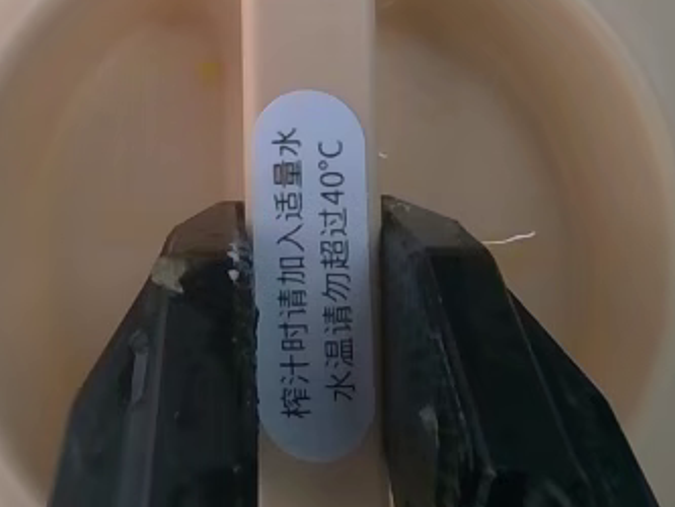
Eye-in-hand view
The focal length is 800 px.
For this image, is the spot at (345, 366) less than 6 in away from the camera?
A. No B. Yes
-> B
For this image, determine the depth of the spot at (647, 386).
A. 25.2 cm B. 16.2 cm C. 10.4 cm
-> C
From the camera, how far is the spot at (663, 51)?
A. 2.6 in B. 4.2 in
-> B
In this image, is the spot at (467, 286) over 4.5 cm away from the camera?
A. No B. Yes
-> B
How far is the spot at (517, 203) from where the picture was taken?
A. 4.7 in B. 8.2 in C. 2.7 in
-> A
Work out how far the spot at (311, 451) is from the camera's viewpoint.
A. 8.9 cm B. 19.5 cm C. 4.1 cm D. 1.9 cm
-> A
